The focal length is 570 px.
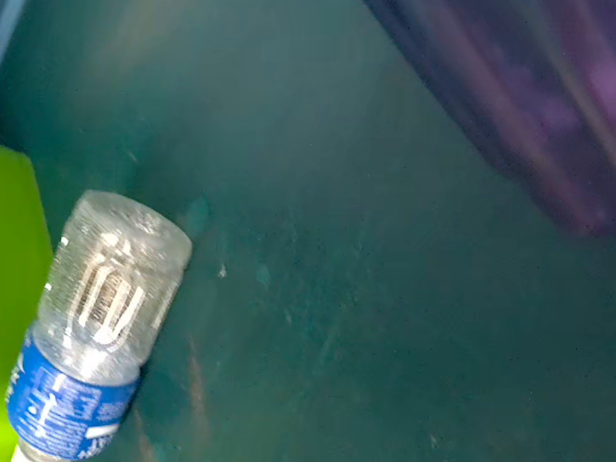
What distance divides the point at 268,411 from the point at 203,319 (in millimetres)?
56

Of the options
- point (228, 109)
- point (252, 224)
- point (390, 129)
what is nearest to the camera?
point (390, 129)

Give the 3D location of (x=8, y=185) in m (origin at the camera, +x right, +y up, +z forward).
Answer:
(-0.216, 0.034, 0.382)

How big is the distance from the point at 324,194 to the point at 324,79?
4.8 cm

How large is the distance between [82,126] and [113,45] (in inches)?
2.19

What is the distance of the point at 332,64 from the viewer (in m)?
0.265

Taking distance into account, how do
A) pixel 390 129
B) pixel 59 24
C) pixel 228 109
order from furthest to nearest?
pixel 59 24 > pixel 228 109 > pixel 390 129

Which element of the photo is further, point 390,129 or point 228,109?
point 228,109

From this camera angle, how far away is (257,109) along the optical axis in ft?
0.940

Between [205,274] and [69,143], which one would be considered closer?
[205,274]

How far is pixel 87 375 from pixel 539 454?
17.8cm

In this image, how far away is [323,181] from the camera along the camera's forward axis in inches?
10.13

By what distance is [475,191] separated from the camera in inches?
8.72

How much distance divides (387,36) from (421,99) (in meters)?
0.031

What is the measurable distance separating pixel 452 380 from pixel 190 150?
0.554ft

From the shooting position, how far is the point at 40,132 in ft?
1.372

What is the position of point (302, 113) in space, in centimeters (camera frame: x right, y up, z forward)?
(-0.6, 4.9, 27.1)

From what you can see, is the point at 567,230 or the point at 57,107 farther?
the point at 57,107

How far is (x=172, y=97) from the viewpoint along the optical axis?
32.7 centimetres

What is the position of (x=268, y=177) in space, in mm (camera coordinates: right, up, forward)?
(-20, 23, 275)

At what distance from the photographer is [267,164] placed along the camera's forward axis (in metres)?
0.277

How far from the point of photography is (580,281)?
0.657ft

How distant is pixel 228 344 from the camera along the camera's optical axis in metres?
0.272
